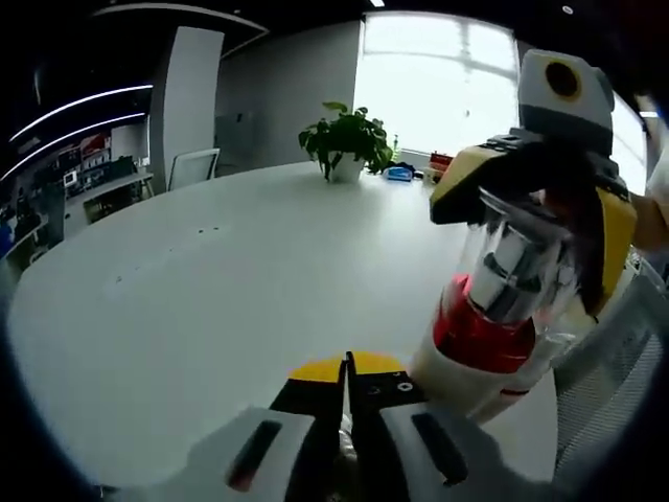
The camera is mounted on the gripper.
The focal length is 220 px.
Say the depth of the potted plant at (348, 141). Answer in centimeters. 75.5 cm
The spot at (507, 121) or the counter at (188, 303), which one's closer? the counter at (188, 303)
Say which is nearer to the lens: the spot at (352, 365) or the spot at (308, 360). the spot at (352, 365)
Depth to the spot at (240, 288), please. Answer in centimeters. 25.3 cm
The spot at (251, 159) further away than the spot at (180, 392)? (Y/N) Y
